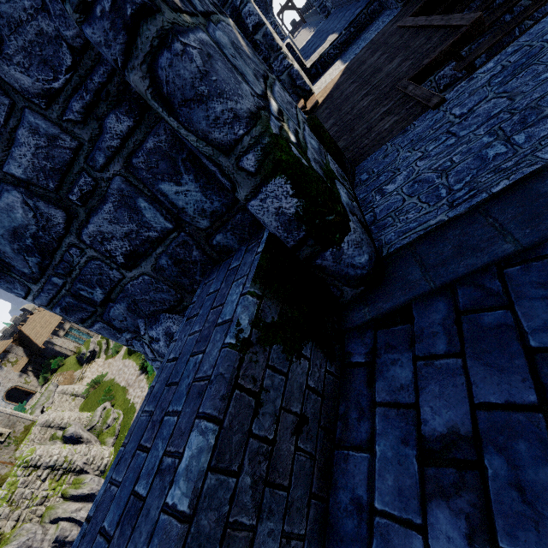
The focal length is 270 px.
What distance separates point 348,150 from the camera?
437 centimetres

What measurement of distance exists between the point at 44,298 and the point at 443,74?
10839 millimetres

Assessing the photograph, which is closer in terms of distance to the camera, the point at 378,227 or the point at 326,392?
the point at 326,392

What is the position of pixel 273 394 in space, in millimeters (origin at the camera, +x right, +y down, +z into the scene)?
(-3, 737, 1679)

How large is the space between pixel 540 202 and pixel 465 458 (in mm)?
1657

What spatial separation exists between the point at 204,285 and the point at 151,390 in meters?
0.95

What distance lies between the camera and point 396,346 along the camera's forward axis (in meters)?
1.98

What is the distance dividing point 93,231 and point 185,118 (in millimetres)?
1458

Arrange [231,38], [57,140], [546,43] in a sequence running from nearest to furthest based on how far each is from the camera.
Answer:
[57,140] → [231,38] → [546,43]

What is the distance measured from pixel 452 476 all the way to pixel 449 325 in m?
0.84

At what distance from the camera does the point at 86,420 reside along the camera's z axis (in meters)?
22.8

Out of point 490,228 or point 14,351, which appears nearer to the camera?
point 490,228

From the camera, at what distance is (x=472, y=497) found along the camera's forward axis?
1.30 metres

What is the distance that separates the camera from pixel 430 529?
4.37 feet

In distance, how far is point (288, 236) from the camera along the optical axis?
214 cm

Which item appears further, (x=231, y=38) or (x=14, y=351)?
(x=14, y=351)

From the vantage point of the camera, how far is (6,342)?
3606cm

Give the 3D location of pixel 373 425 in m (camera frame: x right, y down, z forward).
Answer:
(0.65, 1.00, 1.79)

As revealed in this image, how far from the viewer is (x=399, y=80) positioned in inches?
177

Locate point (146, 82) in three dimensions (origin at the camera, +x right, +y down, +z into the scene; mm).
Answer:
(-697, -1050, 1503)

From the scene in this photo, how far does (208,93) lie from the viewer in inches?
60.4

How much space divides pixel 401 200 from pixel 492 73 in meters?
1.76

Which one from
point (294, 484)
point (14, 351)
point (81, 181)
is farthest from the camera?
point (14, 351)
